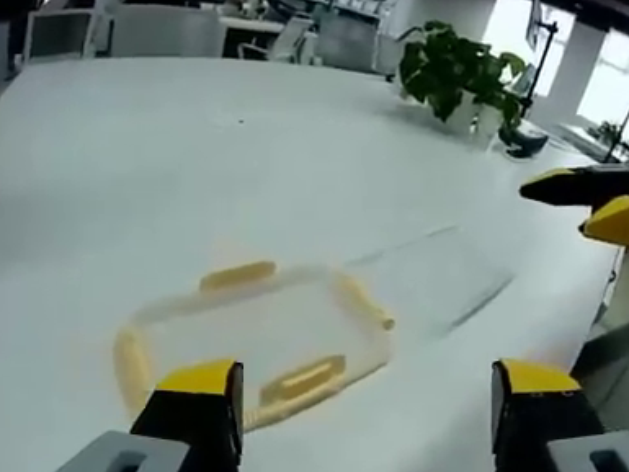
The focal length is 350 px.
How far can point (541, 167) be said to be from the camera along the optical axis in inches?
32.65

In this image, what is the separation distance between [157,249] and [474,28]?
264.90 inches

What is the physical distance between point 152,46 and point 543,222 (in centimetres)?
142.3

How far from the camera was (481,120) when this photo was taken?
2.617ft

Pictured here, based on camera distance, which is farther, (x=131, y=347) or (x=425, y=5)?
(x=425, y=5)

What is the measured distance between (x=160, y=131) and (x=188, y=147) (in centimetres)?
7.7

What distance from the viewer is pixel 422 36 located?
789mm

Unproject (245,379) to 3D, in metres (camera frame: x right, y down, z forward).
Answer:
(-0.048, 0.095, 0.213)

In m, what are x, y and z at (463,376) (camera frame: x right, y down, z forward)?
(0.112, 0.115, 0.241)

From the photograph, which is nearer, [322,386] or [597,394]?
[322,386]

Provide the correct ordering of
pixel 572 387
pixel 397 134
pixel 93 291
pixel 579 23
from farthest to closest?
pixel 579 23
pixel 397 134
pixel 93 291
pixel 572 387

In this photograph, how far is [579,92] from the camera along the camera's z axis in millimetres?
4044

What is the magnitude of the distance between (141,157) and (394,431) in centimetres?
41.5

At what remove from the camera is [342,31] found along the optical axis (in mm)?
2389

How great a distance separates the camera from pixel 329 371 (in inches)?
7.94

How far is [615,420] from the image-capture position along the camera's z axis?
18.5cm

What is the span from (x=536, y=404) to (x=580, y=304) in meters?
0.39

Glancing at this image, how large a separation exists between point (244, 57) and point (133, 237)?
3.07m

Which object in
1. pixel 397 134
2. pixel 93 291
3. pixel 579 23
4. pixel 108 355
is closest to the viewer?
pixel 108 355

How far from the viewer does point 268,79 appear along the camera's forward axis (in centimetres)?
89.8

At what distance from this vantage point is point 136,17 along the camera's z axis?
3.339ft

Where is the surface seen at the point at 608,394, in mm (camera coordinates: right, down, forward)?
(286, 178, 231)

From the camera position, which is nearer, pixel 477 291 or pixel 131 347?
pixel 131 347
